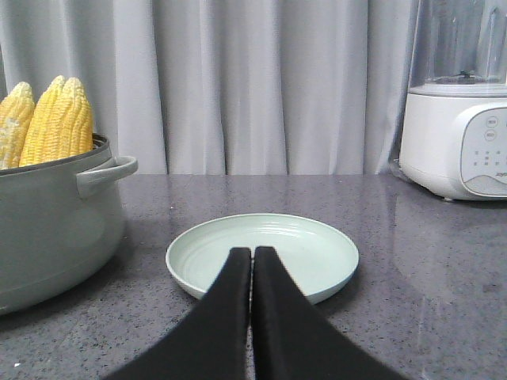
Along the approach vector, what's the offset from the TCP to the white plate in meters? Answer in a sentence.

Ignoring sideways offset, the white plate is ahead of the fingertips along the gripper's axis by 0.264 meters.

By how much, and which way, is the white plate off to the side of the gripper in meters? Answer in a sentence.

The left-right offset of the white plate with respect to the end effector is 0.075 meters right.

